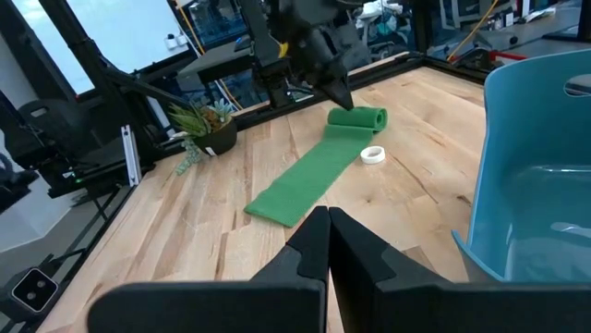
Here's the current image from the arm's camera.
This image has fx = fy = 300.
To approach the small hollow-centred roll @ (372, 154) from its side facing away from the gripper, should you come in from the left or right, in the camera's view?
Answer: Right.
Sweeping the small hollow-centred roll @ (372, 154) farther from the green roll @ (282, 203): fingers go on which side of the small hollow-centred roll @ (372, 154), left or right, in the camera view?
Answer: Left.
